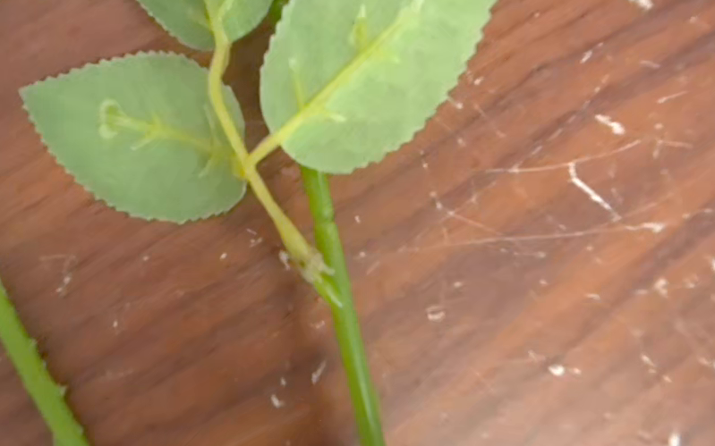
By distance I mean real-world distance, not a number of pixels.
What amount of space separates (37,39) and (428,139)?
92 millimetres

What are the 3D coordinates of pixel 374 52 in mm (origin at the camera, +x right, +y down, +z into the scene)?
(3, -31, 118)

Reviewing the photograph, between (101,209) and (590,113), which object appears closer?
(101,209)

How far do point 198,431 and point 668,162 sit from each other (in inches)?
4.92

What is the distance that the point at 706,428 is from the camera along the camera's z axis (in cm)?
15.5

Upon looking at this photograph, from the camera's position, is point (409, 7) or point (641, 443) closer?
point (409, 7)

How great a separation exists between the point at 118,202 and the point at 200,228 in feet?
0.06

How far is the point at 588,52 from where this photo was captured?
0.509ft

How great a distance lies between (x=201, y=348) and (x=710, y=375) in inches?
4.66

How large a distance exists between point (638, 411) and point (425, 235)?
62mm

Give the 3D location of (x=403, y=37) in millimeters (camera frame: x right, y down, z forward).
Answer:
(8, -33, 118)

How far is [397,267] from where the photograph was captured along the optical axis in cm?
14.0

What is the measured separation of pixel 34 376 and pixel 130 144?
0.162 feet

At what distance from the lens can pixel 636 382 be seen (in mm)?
151

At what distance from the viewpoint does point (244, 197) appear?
133 millimetres

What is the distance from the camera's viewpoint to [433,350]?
0.14 metres

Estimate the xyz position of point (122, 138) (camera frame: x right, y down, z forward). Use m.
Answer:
(-0.052, -0.017, 0.125)

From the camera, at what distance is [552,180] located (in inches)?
5.92

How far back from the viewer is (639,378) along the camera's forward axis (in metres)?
0.15

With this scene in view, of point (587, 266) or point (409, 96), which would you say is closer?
point (409, 96)

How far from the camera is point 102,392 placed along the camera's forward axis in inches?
4.84
